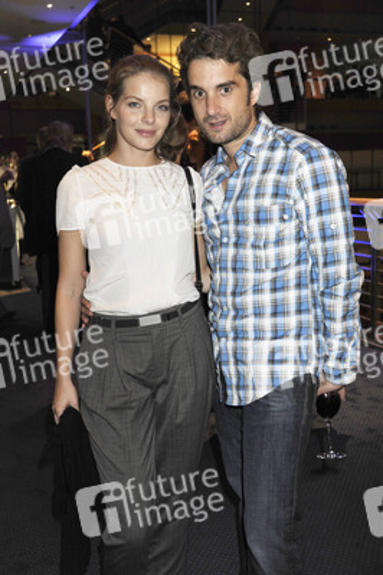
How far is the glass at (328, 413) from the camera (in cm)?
163.0
